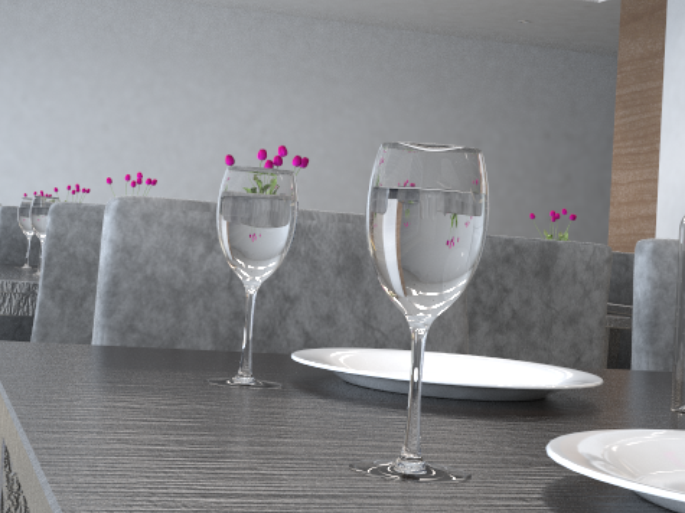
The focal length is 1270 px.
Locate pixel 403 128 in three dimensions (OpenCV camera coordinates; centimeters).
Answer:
(49, -104, 1032)

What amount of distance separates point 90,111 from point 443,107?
2.88 meters

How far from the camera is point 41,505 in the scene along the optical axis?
471 millimetres

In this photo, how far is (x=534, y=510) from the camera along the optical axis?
49cm

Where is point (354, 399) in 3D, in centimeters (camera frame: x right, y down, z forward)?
(1, 9, 79)

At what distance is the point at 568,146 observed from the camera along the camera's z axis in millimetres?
10799

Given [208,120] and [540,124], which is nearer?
[208,120]

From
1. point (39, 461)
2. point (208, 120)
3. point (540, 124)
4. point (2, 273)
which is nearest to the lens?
point (39, 461)

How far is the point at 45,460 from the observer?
515 millimetres

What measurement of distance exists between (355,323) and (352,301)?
2 cm

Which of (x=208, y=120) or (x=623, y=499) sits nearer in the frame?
(x=623, y=499)

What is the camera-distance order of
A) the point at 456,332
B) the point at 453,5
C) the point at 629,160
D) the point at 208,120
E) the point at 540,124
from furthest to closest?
the point at 540,124
the point at 208,120
the point at 453,5
the point at 629,160
the point at 456,332

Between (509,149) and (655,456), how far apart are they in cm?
1015

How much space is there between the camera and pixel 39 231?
223cm

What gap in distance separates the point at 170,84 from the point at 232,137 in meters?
0.64

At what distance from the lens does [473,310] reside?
207 cm

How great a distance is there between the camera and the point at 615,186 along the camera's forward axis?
782 cm

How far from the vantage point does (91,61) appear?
951 centimetres

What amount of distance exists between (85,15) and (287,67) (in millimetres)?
1627

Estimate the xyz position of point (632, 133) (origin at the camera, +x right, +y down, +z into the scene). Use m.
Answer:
(1.74, -0.74, 7.66)

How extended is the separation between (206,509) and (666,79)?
7208 millimetres

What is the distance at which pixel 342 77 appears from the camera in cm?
1015
